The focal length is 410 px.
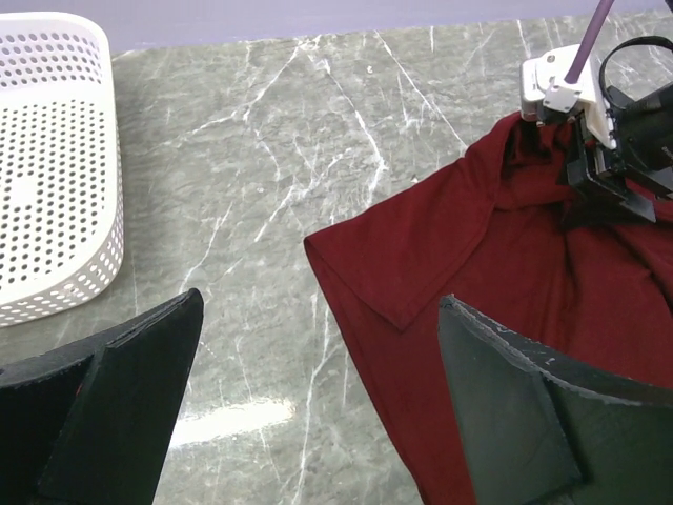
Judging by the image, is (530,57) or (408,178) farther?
(530,57)

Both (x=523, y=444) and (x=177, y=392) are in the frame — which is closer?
(x=523, y=444)

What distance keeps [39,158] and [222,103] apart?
21.6cm

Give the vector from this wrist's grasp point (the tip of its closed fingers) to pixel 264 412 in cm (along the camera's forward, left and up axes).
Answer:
(19.7, 5.4, -11.6)

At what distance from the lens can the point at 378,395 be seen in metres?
0.358

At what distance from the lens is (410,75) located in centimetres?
57.3

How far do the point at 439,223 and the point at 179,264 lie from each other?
0.273 m

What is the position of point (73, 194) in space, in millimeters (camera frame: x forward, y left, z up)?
(435, 279, 65)

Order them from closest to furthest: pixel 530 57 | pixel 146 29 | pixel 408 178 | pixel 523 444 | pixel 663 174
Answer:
pixel 523 444 < pixel 663 174 < pixel 408 178 < pixel 146 29 < pixel 530 57

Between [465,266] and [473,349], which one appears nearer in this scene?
[473,349]

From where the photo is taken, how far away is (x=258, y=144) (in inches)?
19.38

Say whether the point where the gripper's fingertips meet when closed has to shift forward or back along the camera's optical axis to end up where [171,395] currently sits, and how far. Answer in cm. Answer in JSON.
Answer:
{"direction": "back", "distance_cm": 2.6}

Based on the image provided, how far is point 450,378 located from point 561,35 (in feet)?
2.356

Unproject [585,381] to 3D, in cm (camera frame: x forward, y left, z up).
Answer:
(7.4, -4.5, -2.3)

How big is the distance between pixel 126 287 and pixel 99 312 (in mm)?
32

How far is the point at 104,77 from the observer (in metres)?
0.426

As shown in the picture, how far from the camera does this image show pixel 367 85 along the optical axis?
1.825ft

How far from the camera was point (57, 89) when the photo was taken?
500mm

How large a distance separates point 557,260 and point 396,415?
23.8 centimetres

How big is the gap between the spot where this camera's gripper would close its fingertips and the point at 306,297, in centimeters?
25.3

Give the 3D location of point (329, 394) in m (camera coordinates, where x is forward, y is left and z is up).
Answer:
(0.358, 0.005, -0.121)

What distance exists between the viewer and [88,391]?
0.271ft

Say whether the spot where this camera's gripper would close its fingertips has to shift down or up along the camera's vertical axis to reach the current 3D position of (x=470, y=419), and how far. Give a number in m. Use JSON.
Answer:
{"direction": "down", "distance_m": 0.028}

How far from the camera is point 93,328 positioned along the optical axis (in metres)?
0.372

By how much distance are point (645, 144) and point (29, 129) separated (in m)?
0.612

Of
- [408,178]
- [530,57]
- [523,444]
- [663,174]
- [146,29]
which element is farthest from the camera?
[530,57]

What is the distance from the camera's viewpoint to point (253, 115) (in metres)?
0.516
